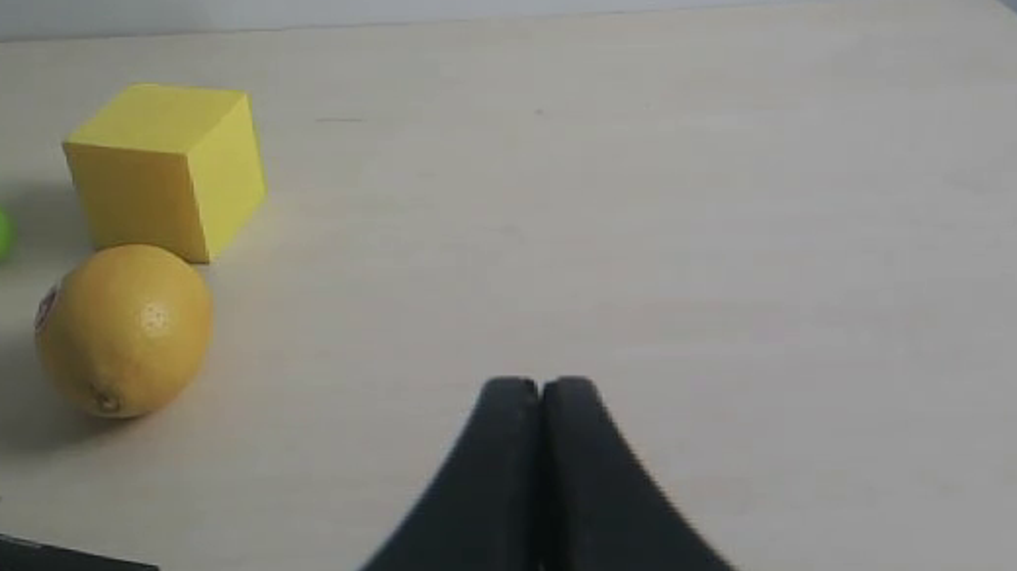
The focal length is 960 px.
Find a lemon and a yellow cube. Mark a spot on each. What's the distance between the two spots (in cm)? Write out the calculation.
Lemon: pixel (124, 327), depth ~ 33.3 cm
Yellow cube: pixel (167, 171), depth ~ 42.0 cm
Offset in the image plane ~ 5.8 cm
Depth offset = 42.0 - 33.3 = 8.7 cm
Straight-line distance = sqrt(offset in the image plane**2 + depth offset**2) = sqrt(5.8**2 + 8.7**2) = 10.5 cm
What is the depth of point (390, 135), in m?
0.541
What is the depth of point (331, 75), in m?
0.606
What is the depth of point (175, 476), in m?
0.338
